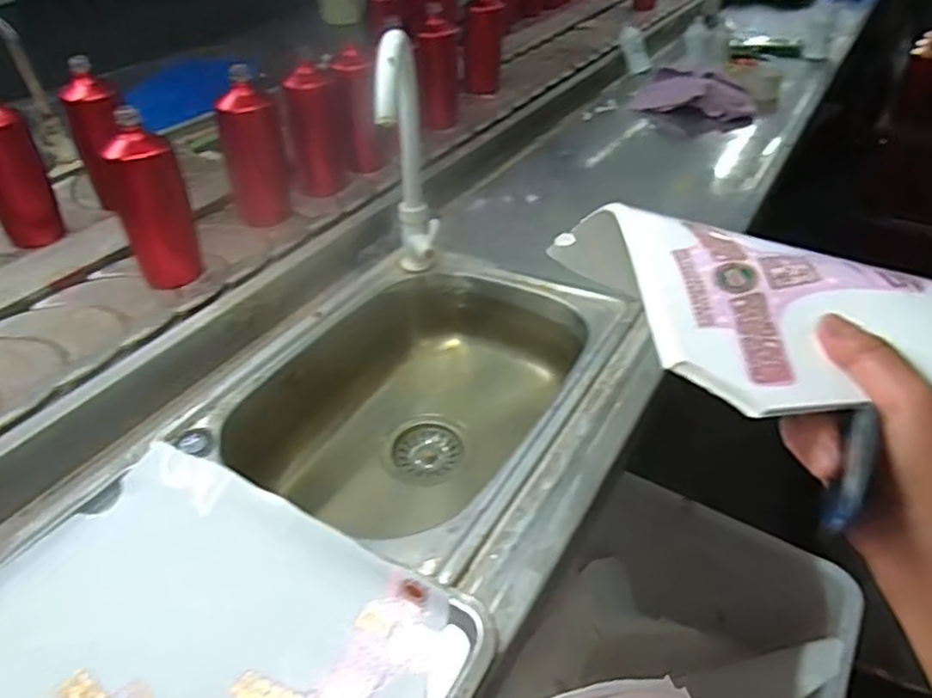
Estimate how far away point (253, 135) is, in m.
0.885
